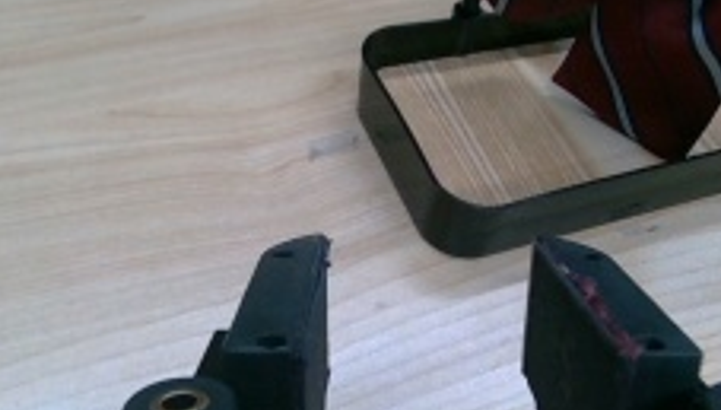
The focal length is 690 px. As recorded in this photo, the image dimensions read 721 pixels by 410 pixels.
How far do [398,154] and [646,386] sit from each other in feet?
0.623

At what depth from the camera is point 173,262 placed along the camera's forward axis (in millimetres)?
236

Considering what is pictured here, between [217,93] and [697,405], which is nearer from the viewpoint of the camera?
[697,405]

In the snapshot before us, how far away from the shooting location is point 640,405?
73mm

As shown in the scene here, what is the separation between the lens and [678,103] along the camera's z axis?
263mm

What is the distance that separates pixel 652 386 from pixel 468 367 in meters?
0.154

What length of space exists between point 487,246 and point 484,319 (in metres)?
0.027

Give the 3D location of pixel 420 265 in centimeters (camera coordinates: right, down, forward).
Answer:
(2.2, 2.2, 24.7)

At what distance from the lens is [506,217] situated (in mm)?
233

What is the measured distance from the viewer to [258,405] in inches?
2.94

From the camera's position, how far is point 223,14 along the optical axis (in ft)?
1.059

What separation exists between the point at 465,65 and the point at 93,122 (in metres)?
0.156

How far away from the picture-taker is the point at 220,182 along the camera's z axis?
0.260 metres

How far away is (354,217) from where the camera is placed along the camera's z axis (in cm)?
25.7

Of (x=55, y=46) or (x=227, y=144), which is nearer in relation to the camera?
(x=227, y=144)

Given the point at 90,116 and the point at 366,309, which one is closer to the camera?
the point at 366,309

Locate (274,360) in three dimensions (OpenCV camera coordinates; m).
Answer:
(-0.009, 0.017, 0.074)

